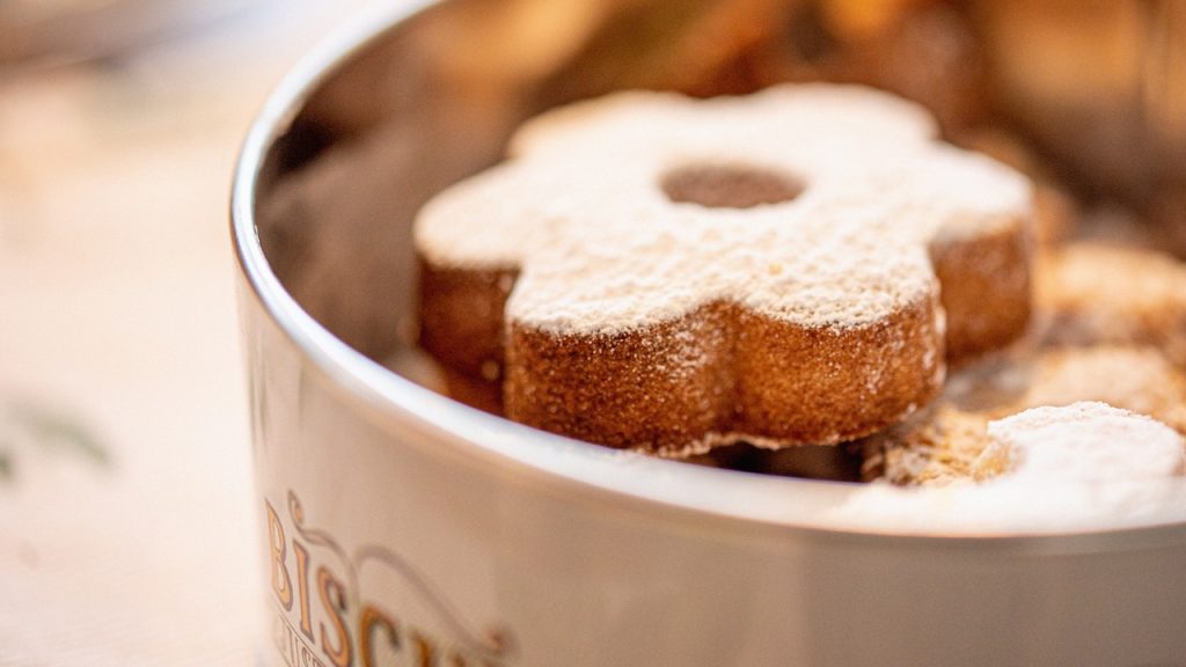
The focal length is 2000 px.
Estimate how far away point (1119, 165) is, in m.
0.208
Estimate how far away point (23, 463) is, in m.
0.183
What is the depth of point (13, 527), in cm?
17.6
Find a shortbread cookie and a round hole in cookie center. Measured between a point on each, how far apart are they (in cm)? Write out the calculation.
Shortbread cookie: pixel (724, 266), depth ≈ 15.4 cm
Round hole in cookie center: pixel (729, 187), depth ≈ 17.1 cm
Gap in the image plane ≈ 0.8 cm
Depth gap = 17.1 - 15.4 = 1.7 cm
Total distance = √(gap in the image plane² + depth gap²) = √(0.8² + 1.7²) = 1.9 cm
